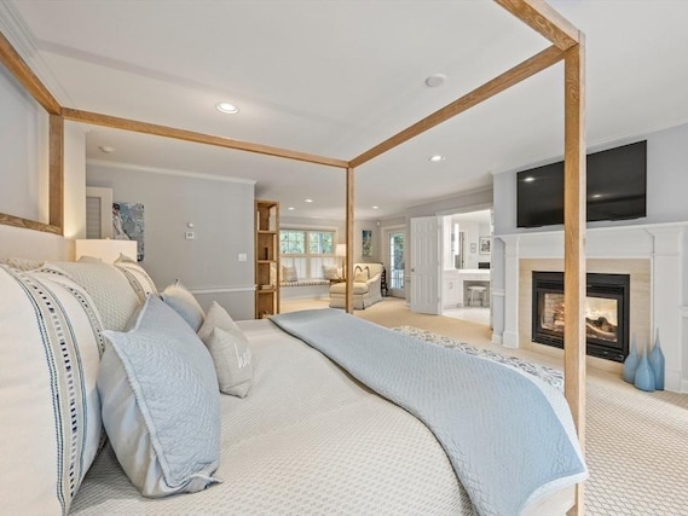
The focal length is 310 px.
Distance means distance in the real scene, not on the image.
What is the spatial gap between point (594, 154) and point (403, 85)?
2.48 m

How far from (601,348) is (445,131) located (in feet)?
9.16

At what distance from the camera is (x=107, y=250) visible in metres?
2.48

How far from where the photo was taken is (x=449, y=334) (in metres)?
4.68

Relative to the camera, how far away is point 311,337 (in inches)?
68.3

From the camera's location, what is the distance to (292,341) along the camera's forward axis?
1761 millimetres

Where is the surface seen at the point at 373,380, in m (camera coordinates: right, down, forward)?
(0.11, 0.46, 1.16)

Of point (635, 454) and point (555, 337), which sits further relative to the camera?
point (555, 337)

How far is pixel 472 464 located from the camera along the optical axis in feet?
2.71

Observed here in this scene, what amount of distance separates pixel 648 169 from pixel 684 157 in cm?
25

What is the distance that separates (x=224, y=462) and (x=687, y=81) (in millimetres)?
3439

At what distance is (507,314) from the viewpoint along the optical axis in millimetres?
4055

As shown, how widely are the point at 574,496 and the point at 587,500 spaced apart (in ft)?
1.71

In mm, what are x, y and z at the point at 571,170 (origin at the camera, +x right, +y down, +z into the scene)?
(913, -348, 1197)

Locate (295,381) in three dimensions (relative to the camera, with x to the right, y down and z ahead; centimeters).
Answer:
(-19, 51, 128)

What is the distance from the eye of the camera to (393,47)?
1779 millimetres

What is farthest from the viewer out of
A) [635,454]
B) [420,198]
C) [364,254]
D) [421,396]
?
[364,254]

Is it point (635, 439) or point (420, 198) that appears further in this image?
point (420, 198)

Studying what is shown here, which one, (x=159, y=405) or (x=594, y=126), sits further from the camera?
(x=594, y=126)

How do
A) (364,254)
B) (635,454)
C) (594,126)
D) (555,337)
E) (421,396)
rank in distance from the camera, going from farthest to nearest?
(364,254) → (555,337) → (594,126) → (635,454) → (421,396)

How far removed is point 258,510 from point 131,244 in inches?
107

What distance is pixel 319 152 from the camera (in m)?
3.61

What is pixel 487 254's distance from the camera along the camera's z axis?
8931 mm
